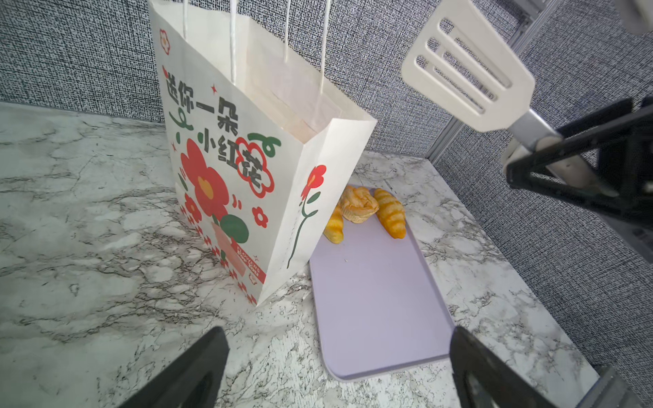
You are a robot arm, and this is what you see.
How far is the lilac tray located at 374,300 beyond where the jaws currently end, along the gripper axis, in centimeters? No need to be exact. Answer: 24 centimeters forward.
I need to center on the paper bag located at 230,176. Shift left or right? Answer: Left, I think.
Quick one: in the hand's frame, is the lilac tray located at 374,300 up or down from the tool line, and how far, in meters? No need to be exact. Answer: Shift 0.23 meters down.
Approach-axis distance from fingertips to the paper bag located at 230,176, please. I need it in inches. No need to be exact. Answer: 6 inches in the pointing direction.
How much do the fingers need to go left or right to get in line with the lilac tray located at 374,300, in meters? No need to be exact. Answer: I'd say 0.07 meters right.
